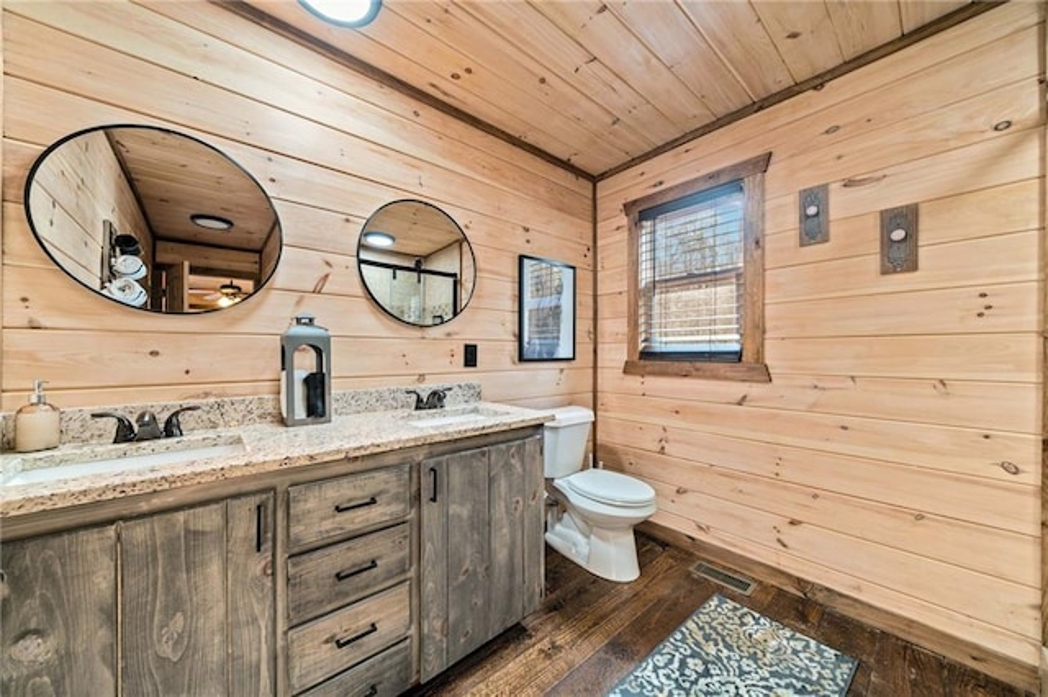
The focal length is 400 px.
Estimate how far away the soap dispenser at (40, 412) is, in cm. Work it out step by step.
Edges: (38, 379), (38, 451)
True size ≈ 19.9 cm
Size in the image = 451 - 379 = 72 px
Distance from the camera = focal length × true size / size in the image = 400 × 19.9 / 72 = 110.6 cm
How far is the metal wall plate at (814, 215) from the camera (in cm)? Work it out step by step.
Edges: (814, 186), (814, 244)
True size ≈ 27.7 cm
Size in the image = 244 - 186 = 58 px
Distance from the camera = focal length × true size / size in the image = 400 × 27.7 / 58 = 191.0 cm
